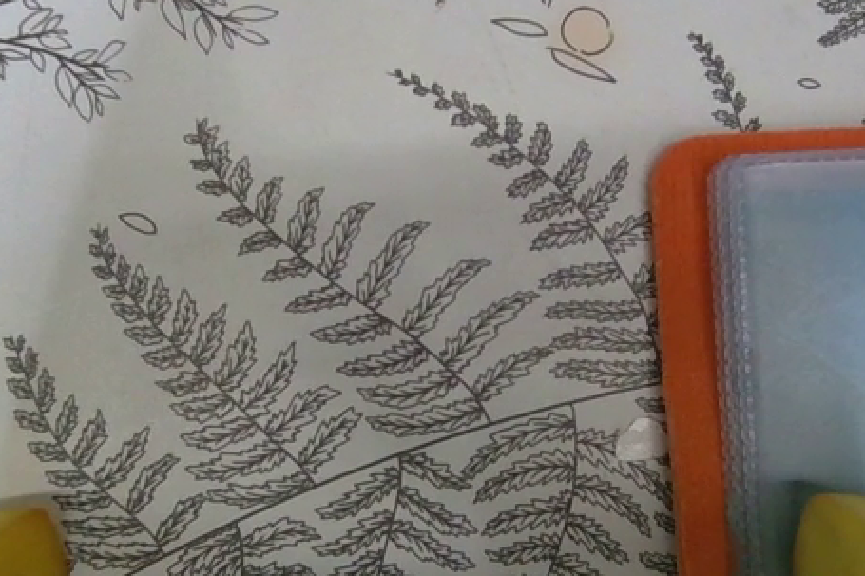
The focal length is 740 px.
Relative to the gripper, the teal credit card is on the right.
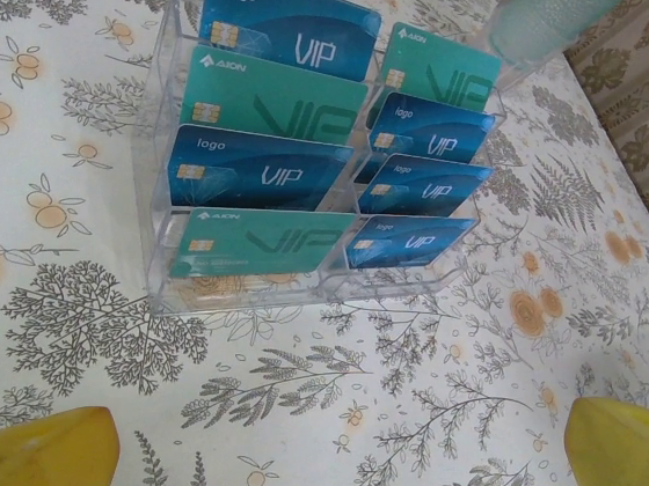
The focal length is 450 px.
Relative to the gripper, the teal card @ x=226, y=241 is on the left.
